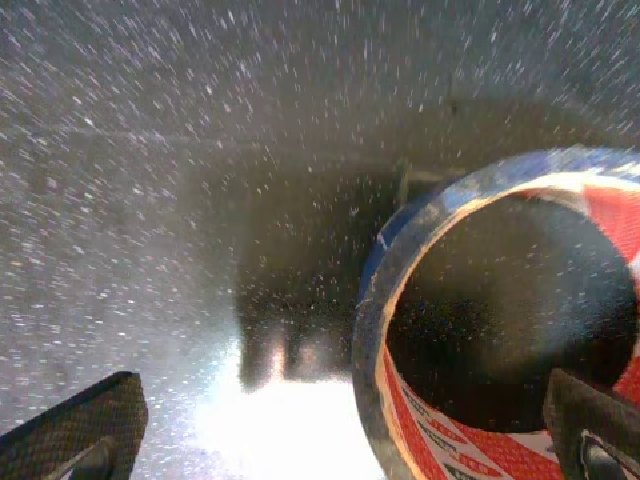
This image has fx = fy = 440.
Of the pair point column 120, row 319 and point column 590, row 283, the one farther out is point column 120, row 319.
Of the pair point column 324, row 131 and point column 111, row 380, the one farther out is point column 324, row 131.
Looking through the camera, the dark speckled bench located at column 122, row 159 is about 6 inches away.
